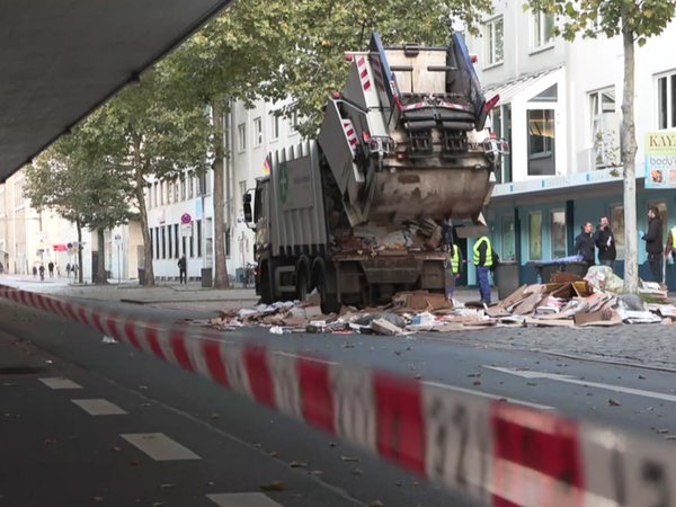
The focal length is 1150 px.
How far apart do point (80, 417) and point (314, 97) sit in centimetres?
2479

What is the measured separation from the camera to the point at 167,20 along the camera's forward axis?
1395 cm

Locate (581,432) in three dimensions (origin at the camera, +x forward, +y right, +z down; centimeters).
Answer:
(230, 49, 36)

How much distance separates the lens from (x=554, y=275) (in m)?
19.7

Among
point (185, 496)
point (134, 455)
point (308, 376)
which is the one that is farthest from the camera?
point (134, 455)

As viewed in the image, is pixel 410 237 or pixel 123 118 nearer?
pixel 410 237

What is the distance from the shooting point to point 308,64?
33.6 m

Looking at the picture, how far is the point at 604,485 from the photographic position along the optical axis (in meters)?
2.23

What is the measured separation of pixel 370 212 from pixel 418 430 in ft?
49.8

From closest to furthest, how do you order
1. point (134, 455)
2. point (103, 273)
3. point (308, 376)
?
point (308, 376) < point (134, 455) < point (103, 273)

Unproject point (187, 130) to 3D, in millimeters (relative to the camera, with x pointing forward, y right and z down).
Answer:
(43616, -5697, -4673)

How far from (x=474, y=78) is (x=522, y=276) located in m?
20.4

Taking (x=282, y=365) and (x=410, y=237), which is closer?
(x=282, y=365)

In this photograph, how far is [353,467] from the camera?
637 cm

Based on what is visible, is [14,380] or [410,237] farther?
[410,237]

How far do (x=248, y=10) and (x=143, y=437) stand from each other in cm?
2779

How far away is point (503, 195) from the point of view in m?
36.8

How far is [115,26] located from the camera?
1423 cm

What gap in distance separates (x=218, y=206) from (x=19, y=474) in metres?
36.9

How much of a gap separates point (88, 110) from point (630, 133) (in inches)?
410

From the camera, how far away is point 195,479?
600 cm

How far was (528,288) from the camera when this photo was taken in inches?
786

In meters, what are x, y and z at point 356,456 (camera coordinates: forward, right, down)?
(6.67, 0.11, 1.18)
